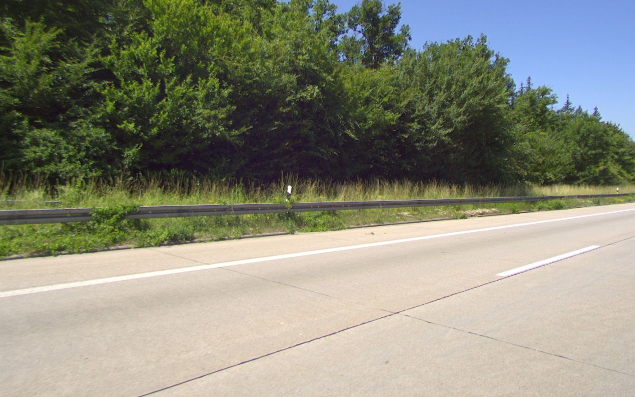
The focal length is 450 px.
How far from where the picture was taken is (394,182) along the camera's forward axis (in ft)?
85.2

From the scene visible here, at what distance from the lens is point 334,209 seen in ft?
54.1

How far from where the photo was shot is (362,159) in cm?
2484

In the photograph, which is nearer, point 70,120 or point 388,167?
point 70,120

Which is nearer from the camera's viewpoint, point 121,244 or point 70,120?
point 121,244

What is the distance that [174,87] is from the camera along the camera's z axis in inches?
699

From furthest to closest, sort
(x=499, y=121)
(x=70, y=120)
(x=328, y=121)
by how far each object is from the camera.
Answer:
1. (x=499, y=121)
2. (x=328, y=121)
3. (x=70, y=120)

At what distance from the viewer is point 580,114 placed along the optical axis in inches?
2440

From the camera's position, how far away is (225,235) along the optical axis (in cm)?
1200

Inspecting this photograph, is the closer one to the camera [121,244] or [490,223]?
[121,244]

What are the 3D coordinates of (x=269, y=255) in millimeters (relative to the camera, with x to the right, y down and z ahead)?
(-1001, 1135, 9228)

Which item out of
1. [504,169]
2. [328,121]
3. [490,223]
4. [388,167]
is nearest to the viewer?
[490,223]

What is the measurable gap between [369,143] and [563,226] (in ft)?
38.7

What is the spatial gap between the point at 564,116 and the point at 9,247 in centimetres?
7479

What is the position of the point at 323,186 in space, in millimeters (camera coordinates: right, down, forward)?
(282, -613, 23468)

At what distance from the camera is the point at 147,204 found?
12.9 m

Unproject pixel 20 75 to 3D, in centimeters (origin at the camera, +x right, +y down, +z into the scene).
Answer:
(-986, -393, 1400)

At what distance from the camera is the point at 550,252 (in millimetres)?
10291

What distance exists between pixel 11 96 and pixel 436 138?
21884 millimetres

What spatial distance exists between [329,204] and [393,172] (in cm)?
1112

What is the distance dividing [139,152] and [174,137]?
159 centimetres

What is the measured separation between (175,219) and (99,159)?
191 inches

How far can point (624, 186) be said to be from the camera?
53.1 meters
